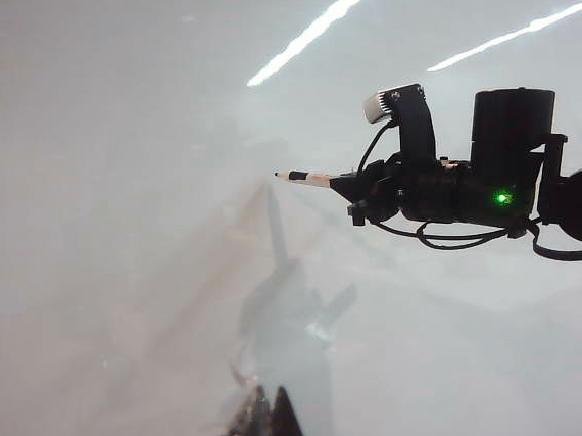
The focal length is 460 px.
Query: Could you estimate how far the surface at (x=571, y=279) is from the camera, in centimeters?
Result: It's about 79.1 cm away.
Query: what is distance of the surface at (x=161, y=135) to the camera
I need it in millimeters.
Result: Depth: 550 mm.
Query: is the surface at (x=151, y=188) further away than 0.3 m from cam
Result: yes
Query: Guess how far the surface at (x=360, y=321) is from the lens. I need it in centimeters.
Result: About 65.0 cm from the camera.
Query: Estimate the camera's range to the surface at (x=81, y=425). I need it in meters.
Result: Maybe 0.531 m.
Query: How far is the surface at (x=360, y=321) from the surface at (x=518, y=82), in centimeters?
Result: Roughly 46.0 cm in a straight line.
